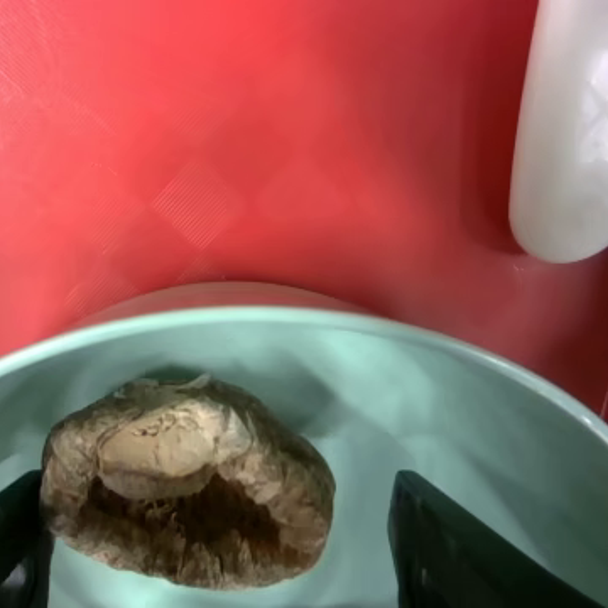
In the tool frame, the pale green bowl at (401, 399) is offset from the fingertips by 3.4 centimeters to the right, 1.1 centimeters up and 1.4 centimeters forward.
